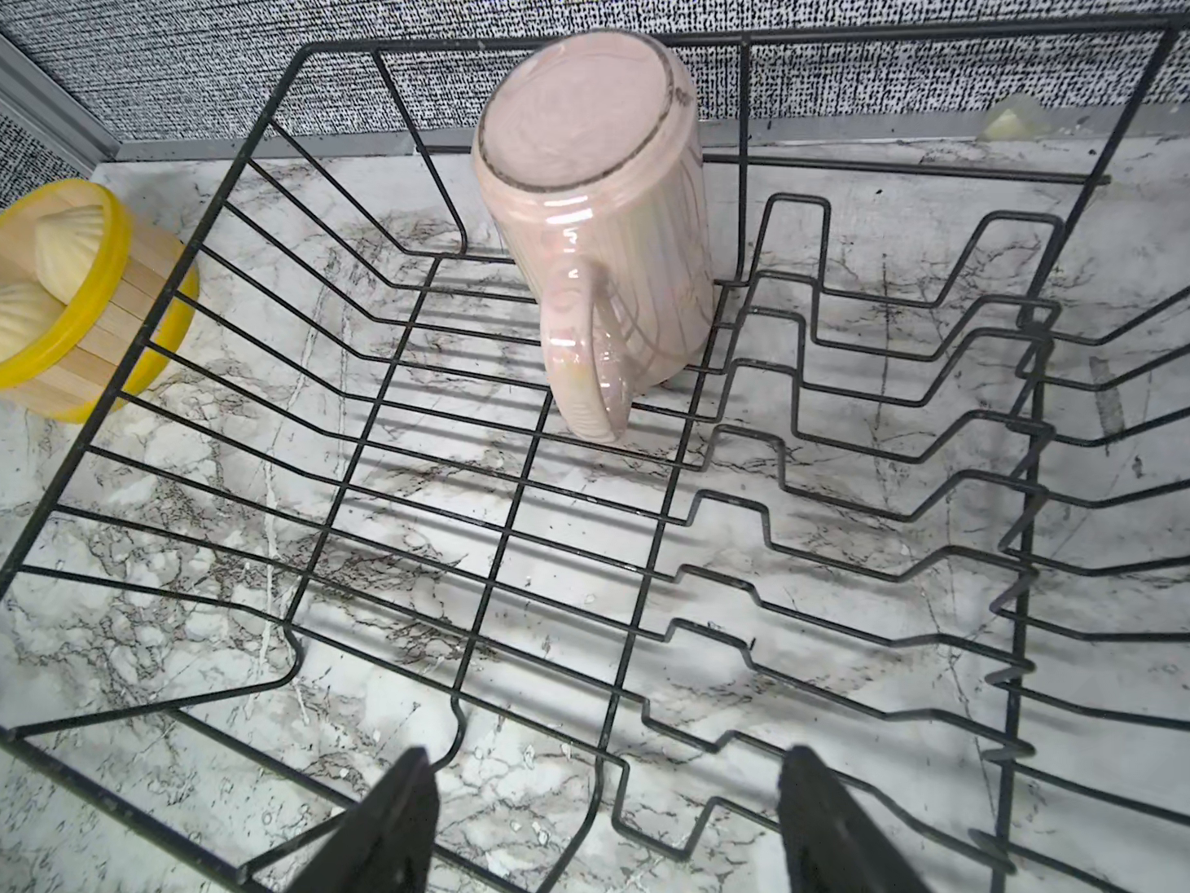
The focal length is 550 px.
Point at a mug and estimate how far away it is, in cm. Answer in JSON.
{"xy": [584, 140], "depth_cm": 18.7}
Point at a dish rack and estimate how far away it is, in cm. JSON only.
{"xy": [1012, 568], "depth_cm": 24.1}
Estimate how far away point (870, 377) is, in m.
0.282
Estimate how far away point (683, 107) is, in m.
0.186
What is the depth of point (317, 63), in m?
0.417
